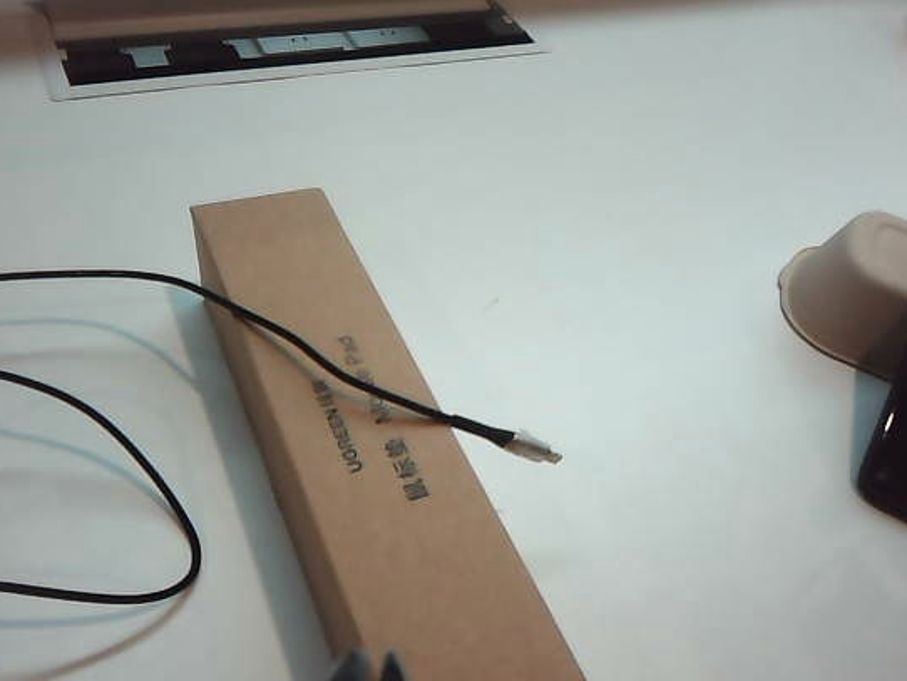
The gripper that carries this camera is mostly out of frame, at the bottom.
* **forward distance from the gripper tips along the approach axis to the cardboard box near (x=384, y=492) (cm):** 16.2
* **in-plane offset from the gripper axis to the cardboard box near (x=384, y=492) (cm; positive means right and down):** -1.6, 9.7
